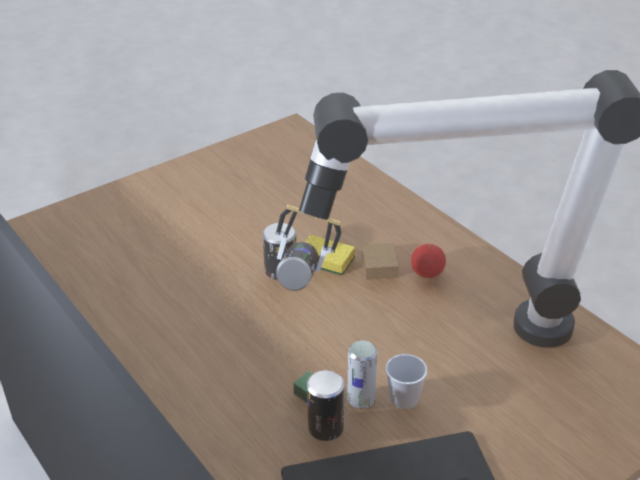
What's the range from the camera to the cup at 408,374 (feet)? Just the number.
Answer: 5.7
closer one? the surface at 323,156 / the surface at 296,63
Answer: surface at 323,156
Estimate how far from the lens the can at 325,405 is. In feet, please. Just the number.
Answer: 5.3
